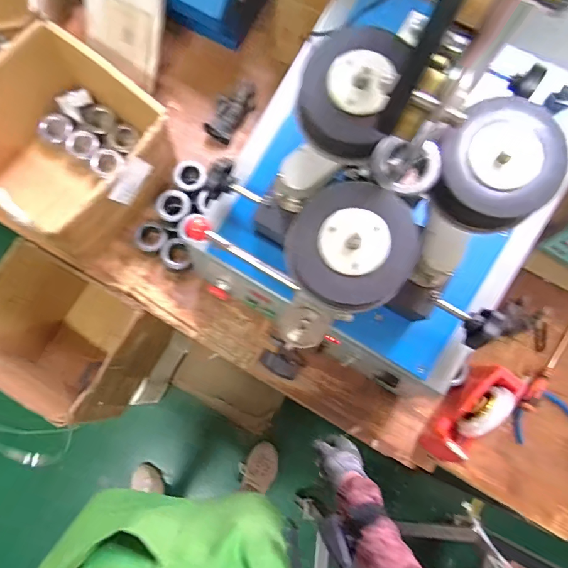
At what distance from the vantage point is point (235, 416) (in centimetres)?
135.8

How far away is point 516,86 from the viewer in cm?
57.7

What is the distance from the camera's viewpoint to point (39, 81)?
2.671ft

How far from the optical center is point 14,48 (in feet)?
2.454

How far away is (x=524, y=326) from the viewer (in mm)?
816

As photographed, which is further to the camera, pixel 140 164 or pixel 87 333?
pixel 87 333

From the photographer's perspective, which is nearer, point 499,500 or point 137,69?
point 499,500

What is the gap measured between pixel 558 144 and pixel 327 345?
42.9 cm

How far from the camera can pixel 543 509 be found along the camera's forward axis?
740 millimetres

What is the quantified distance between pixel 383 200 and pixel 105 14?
0.782 meters

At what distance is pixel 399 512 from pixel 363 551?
1023 mm

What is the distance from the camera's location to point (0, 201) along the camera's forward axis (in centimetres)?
66.5

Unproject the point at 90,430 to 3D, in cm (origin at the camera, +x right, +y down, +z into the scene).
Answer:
(-73.3, 55.7, 133.5)

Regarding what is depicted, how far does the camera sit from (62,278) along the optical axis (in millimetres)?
982

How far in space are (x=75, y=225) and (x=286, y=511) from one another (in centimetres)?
116.1

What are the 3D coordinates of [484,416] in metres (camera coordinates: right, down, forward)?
(0.356, 0.242, 0.680)

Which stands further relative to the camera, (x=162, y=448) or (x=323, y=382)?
(x=162, y=448)

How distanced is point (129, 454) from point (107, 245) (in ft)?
3.081

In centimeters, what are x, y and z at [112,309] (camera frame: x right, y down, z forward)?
(-54.0, 8.5, 115.2)

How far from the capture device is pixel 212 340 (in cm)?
77.9

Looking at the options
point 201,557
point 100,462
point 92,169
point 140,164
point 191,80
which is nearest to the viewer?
point 201,557

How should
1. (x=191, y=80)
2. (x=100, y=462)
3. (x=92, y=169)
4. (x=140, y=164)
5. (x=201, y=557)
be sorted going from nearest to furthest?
1. (x=201, y=557)
2. (x=140, y=164)
3. (x=92, y=169)
4. (x=191, y=80)
5. (x=100, y=462)

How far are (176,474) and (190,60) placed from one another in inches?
52.19
